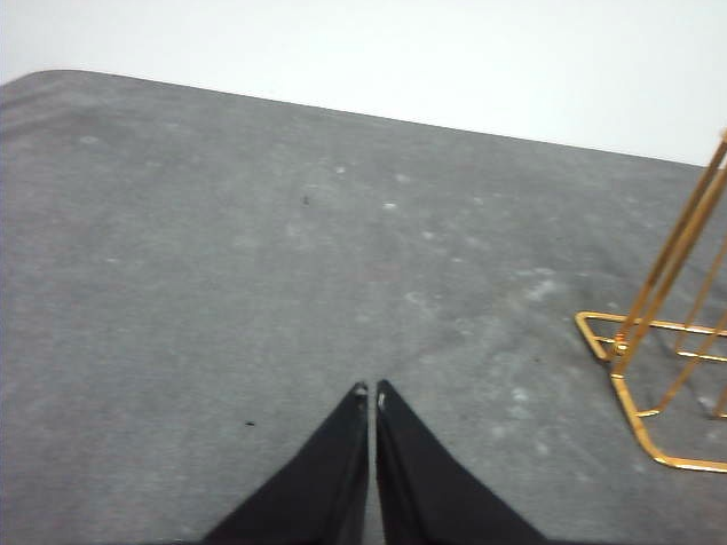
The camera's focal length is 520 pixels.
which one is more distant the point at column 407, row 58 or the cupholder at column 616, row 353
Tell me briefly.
The point at column 407, row 58, by depth.

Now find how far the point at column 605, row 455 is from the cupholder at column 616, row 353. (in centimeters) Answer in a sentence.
The distance is about 8.3 cm.

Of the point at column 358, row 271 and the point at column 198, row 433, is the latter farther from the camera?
No

